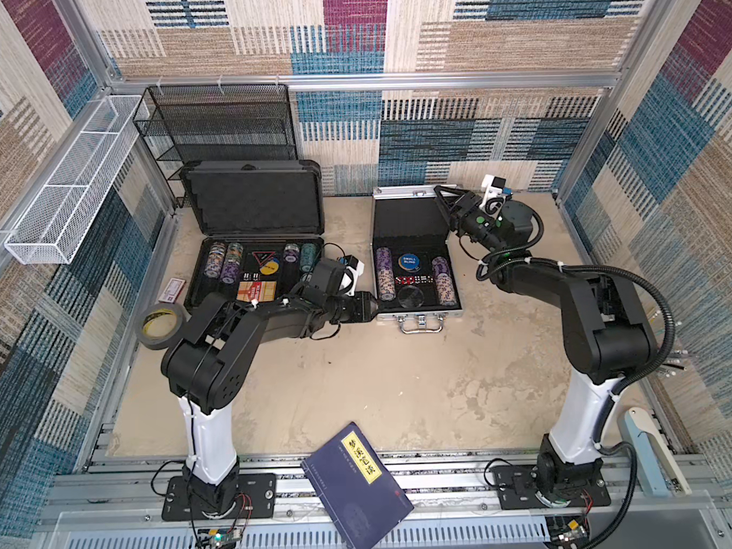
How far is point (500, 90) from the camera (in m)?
1.009
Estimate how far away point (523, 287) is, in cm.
71.4
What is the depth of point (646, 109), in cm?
90.7
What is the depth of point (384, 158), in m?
1.166
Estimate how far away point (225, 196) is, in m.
0.988
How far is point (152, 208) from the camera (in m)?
1.179
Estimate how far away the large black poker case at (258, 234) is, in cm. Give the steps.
Real size ≈ 34.3 cm
Edge pixels: (193, 234), (324, 234)
Size in the image = 324 - 193 = 131 px
Focal length ≈ 410 px
Distance = focal length × real size / size in the image = 410 × 34.3 / 131 = 107.4 cm
